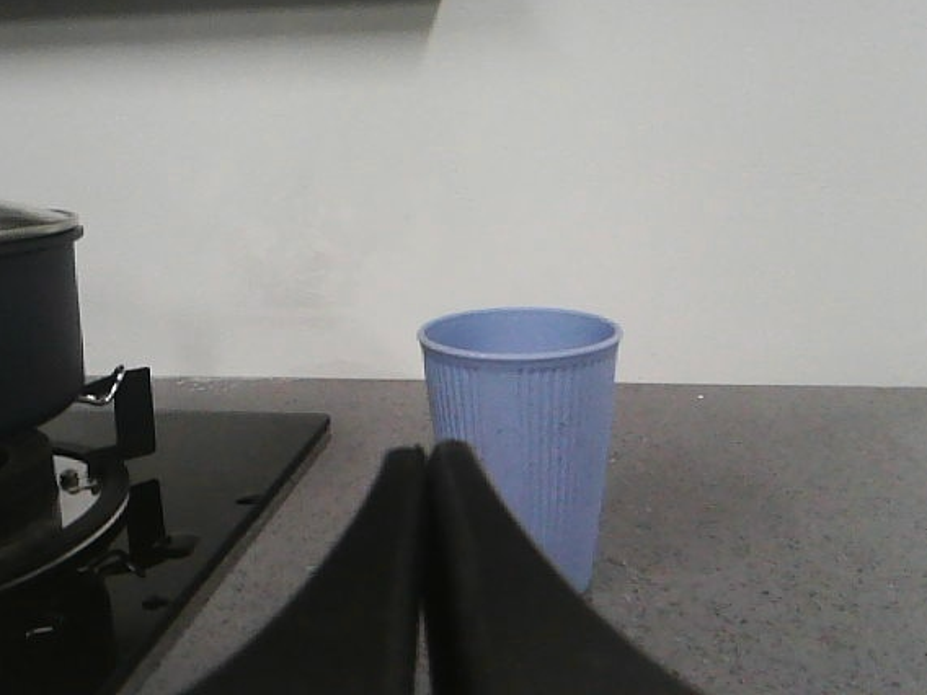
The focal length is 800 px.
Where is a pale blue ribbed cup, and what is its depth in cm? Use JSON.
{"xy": [518, 377], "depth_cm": 28.4}
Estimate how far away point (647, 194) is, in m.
0.580
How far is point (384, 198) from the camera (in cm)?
59.8
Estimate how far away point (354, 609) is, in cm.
7.1
